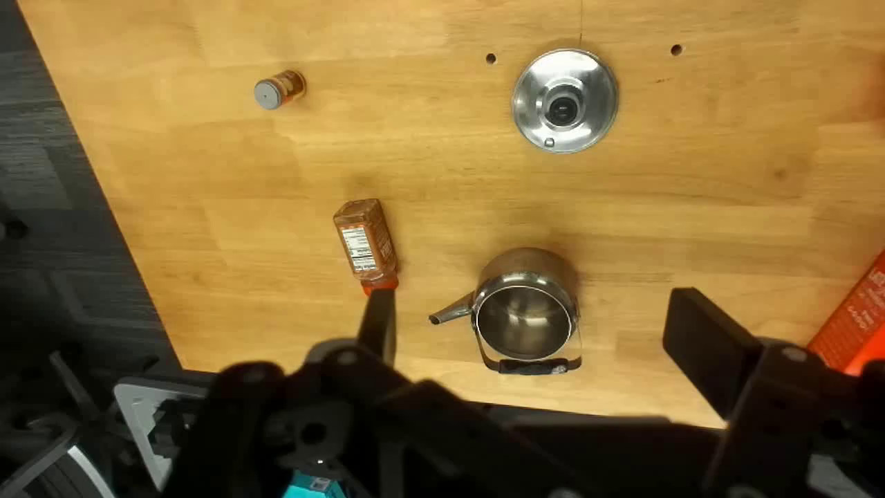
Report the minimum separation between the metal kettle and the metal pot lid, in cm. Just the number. 10.8
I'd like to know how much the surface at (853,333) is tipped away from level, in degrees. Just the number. 86
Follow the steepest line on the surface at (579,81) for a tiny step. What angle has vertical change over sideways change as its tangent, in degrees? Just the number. 13
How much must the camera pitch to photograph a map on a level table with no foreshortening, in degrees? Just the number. 33
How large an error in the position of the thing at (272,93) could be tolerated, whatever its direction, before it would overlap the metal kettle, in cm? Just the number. 25.7
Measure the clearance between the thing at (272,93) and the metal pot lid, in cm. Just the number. 21.2
